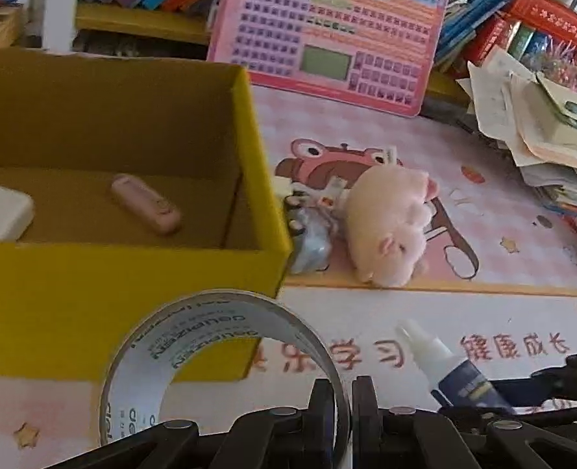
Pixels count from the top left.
Operator: In terms of distance to the camera, which is greater: the yellow box at <75, 291> or the spot at <147, 204>?
Robot: the spot at <147, 204>
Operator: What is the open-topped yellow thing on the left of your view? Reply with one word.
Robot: Box
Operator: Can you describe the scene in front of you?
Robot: You're looking at a table with a patterned pink and white covering, where a large open yellow container stands on the left with a few small items inside. A pale pink plush-like figure sits near the middle, a pink panel with rows of keys or squares is at the back, and papers are piled at the upper right. Close to you are a clear ring and a small white and blue item, with your dark gripper along the bottom edge.
Operator: Are the camera and the tape roll at <218, 363> more than 0.1 m apart?
Robot: yes
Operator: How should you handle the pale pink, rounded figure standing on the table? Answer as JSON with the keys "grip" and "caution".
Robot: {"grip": "close gently around the middle of its body", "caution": "avoid knocking the small items right beside it"}
Operator: i need the depth for pixel <513, 350>
Round it.
Robot: 0.40 m
Operator: Let me know the depth of pixel <34, 423>. Round it.
Robot: 0.24 m
